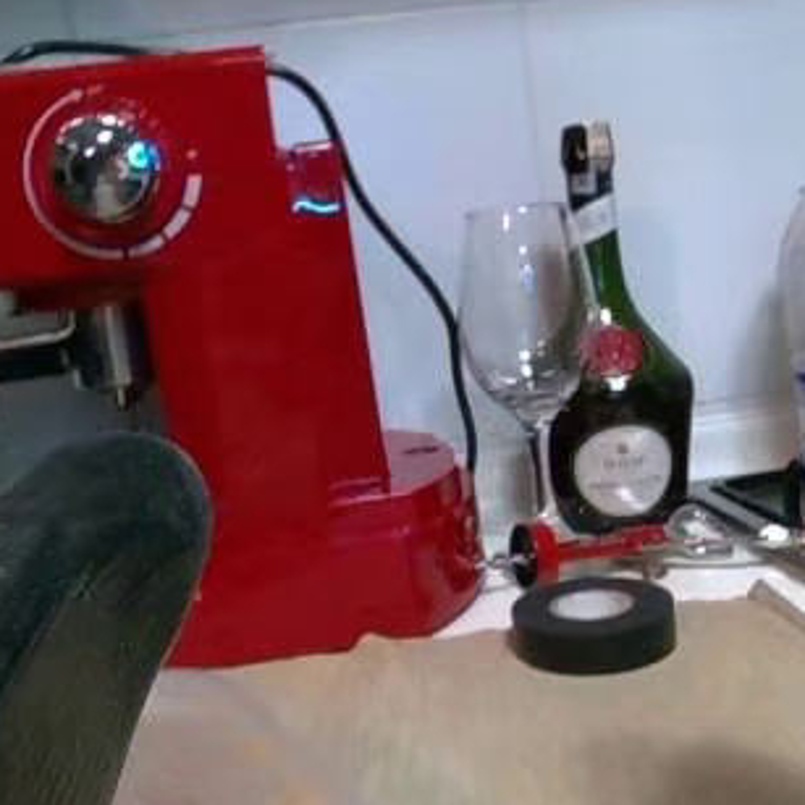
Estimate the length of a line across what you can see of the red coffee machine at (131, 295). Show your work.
Real size ≈ 27.8 cm
Edge pixels: (41, 69), (275, 656)
Apparent size = √((275 - 41)² + (656 - 69)²) = 632 px
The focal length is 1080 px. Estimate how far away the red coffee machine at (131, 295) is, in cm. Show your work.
Depth = focal length · real size / apparent size = 1080 · 27.8 / 632 = 47.5 cm
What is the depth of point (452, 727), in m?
0.400
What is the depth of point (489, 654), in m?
0.472
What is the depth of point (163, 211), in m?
0.473
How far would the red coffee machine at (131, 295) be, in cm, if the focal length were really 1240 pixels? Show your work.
Depth = focal length · real size / apparent size = 1240 · 27.8 / 632 = 54.5 cm
